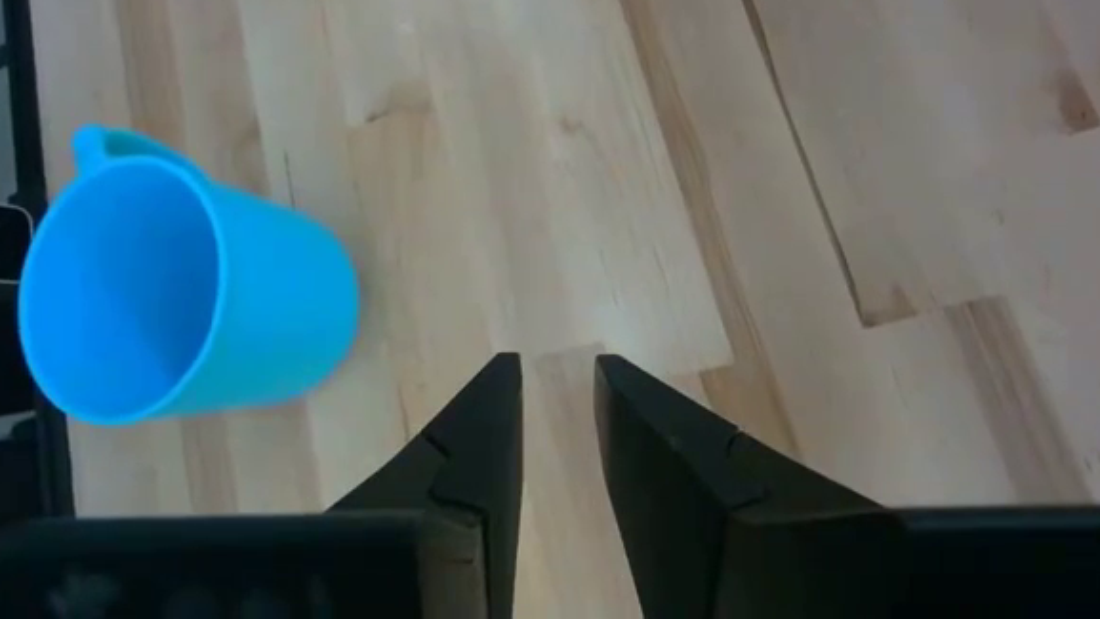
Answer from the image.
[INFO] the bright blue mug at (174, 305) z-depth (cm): 25.4
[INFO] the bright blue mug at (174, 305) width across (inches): 3.0
